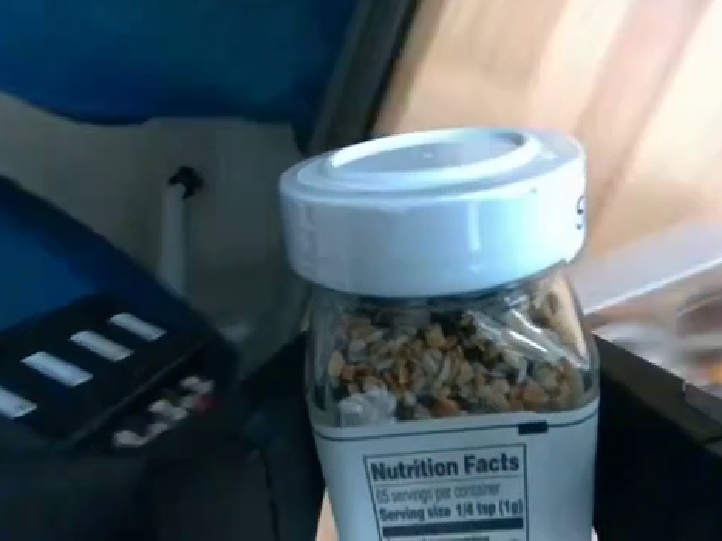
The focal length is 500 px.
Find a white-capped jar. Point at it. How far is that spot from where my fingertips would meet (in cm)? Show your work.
Where the fingertips would meet: at (436, 345), depth: about 10.9 cm
White-capped jar: at (435, 340), depth: about 6.4 cm
Forward = object depth - fingertip depth = 6.4 - 10.9 = -4.5 cm
Right of the fingertips: about -0.4 cm
Down from the fingertips: about -0.8 cm
Distance = sqrt(forward^2 + right^2 + down^2) = sqrt((-4.5)^2 + (-0.4)^2 + (-0.8)^2) = 4.6 cm
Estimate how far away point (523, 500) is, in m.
0.069
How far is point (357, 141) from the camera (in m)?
0.210
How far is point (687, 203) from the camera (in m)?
0.191
